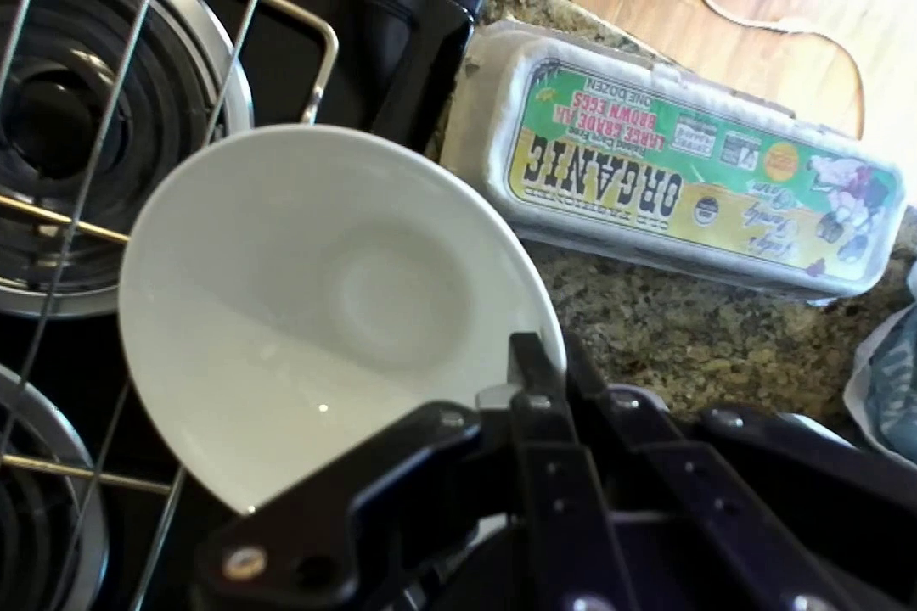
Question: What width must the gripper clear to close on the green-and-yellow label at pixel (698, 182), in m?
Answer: 0.067 metres

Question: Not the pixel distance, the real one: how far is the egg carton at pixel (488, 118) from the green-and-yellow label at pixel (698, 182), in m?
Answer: 0.121 metres

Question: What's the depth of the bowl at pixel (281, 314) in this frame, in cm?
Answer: 19.9 centimetres

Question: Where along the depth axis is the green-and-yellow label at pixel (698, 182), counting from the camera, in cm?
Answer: 33.4 centimetres

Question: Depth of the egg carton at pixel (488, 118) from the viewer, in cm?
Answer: 30.4 centimetres

